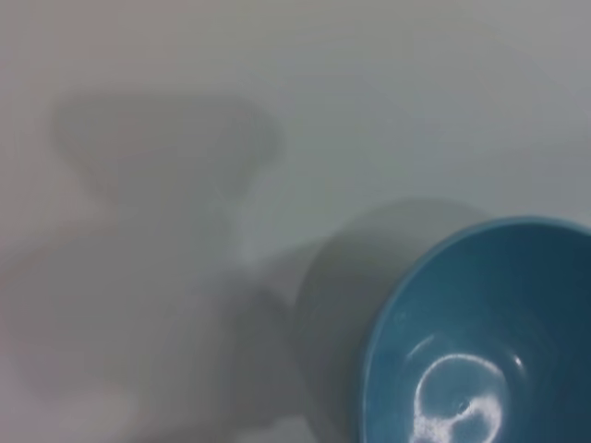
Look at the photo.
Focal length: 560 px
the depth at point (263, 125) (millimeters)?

Around 273 mm

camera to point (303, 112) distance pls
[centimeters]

Around 28.0 cm

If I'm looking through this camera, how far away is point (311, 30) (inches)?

Around 11.5 in

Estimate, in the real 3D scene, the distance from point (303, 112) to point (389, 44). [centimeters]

Around 6.4 cm

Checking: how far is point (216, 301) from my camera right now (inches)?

Around 9.7 in

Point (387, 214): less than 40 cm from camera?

Yes

